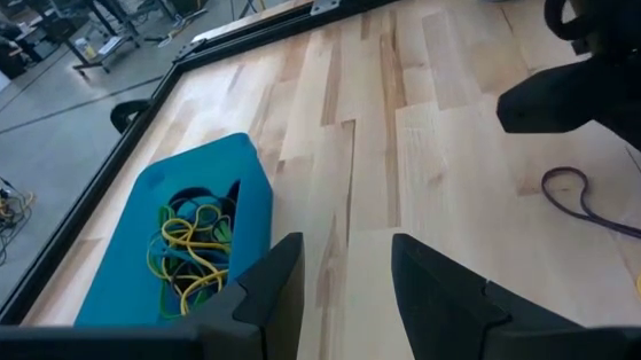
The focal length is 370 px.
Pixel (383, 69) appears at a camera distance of 464 millimetres.
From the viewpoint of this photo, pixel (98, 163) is 2628 millimetres away.
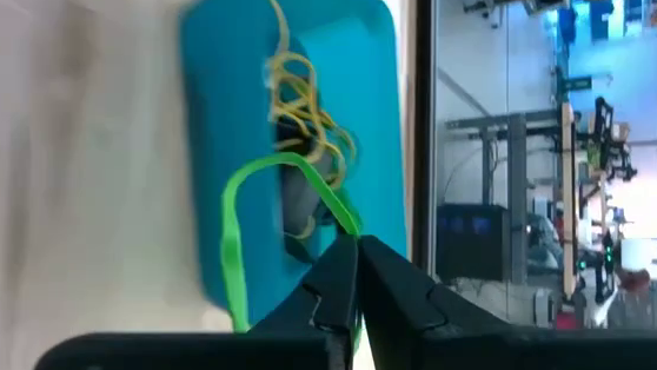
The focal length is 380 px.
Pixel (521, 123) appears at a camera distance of 2796 millimetres.
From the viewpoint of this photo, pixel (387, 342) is 79 millimetres away.
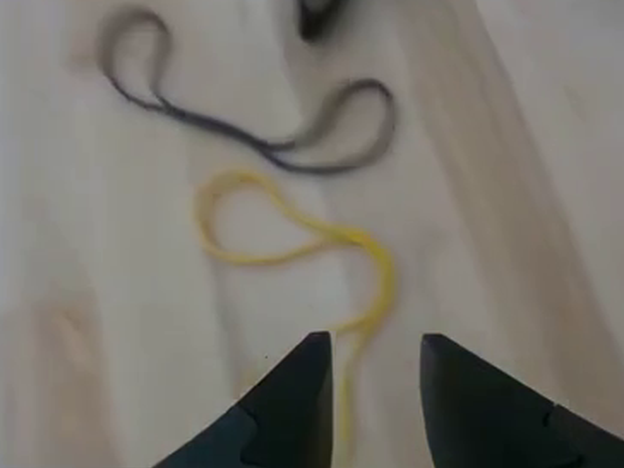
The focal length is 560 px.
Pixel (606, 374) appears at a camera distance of 169 millimetres.
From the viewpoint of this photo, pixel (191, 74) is 227 millimetres away.
